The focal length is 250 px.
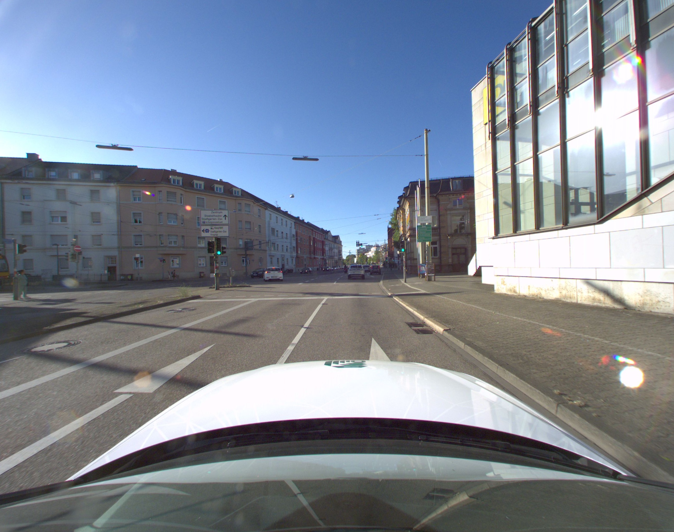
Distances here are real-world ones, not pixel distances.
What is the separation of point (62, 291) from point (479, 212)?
31.5 meters

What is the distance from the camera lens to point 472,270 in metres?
22.3

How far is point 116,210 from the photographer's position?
125ft

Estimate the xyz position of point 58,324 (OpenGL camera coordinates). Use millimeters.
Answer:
(-7289, -1521, -6479)

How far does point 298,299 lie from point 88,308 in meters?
7.59

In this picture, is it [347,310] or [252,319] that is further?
[347,310]

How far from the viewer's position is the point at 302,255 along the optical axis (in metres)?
79.8

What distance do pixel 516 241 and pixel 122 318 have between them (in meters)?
13.7

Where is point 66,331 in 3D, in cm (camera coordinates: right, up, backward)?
(-659, -158, -605)

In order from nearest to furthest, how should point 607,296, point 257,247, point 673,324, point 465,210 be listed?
point 673,324 < point 607,296 < point 465,210 < point 257,247

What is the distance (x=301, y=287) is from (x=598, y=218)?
46.0ft

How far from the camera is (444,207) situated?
3191cm

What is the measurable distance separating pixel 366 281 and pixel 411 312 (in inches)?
532

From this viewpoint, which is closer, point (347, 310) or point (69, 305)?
point (347, 310)

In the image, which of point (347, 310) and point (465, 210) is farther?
point (465, 210)

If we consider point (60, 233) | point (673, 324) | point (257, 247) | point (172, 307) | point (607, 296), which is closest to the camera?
point (673, 324)

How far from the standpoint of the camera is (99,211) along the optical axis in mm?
37621

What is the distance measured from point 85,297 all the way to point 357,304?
16067 mm

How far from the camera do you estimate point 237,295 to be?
12.8 m

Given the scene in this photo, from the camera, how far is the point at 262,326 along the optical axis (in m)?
6.32

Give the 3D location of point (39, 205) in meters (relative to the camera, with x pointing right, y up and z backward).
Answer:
(-43.33, 8.30, -36.15)

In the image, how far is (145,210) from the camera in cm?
3881

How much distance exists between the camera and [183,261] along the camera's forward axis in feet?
136
